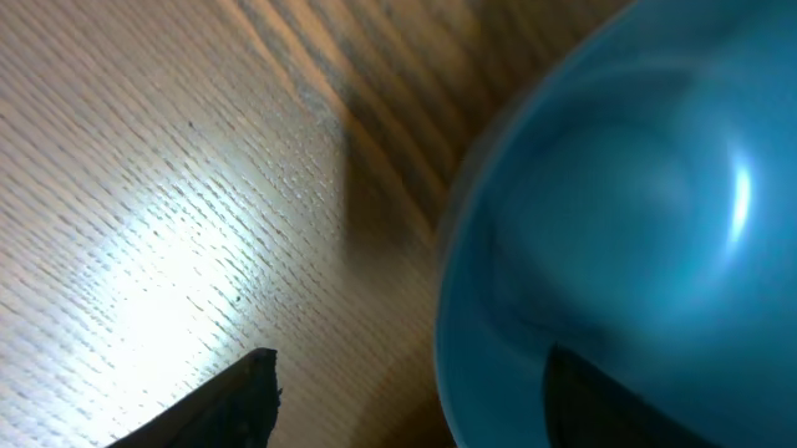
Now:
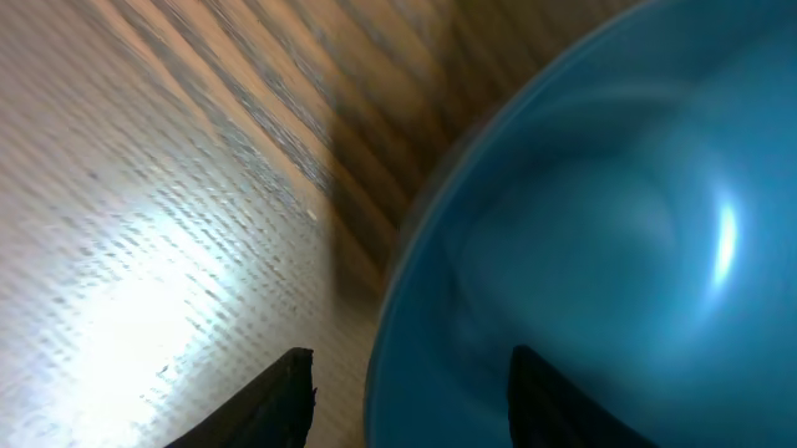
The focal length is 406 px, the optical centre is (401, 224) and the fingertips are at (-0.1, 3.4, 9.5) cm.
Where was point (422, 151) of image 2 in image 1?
[470, 116]
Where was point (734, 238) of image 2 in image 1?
[749, 199]
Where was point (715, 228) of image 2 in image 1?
[731, 190]
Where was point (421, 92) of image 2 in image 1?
[472, 62]
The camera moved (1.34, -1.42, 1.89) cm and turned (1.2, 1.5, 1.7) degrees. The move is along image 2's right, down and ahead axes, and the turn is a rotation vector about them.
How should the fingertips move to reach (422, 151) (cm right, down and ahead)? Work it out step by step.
Same point in image 1: (470, 116)
Lens distortion: small
With the camera's turn undone = (470, 116) rotated by (-1.2, -1.5, -1.7) degrees = (456, 124)
Shift in x = 456 - 422 = 34 px
Pixels from centre = 456 - 401 = 55 px
Depth = (focal length * move right - pixels from centre * move ahead) / shift = (406 * 1.34 - 55 * 1.89) / 34 = (544.04 - 103.95) / 34 = 440.09 / 34 = 12.9 cm
Right of the camera = (x - centre x) * depth / focal length = (422 - 401) * 12.9 / 406 = 0.7 cm
Down from the camera = (y - centre y) * depth / focal length = (151 - 224) * 12.9 / 406 = -2.3 cm
From the fingertips = (right, down, depth) - fingertips = (0.7, -2.3, 12.9) - (-0.1, 3.4, 9.5) = (0.8, -5.7, 3.4) cm
Would closing now pinch that exact spot? no
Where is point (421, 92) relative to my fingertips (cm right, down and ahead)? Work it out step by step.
Same point in image 1: (472, 62)
Lens distortion: small
With the camera's turn undone = (472, 62) rotated by (-1.2, -1.5, -1.7) degrees = (456, 71)
Shift in x = 456 - 421 = 35 px
Pixels from centre = 456 - 401 = 55 px
Depth = (focal length * move right - pixels from centre * move ahead) / shift = (406 * 1.34 - 55 * 1.89) / 35 = (544.04 - 103.95) / 35 = 440.09 / 35 = 12.6 cm
Right of the camera = (x - centre x) * depth / focal length = (421 - 401) * 12.6 / 406 = 0.6 cm
Down from the camera = (y - centre y) * depth / focal length = (92 - 224) * 12.6 / 406 = -4.1 cm
From the fingertips = (right, down, depth) - fingertips = (0.6, -4.1, 12.6) - (-0.1, 3.4, 9.5) = (0.7, -7.5, 3.1) cm
Would closing now pinch that exact spot? no
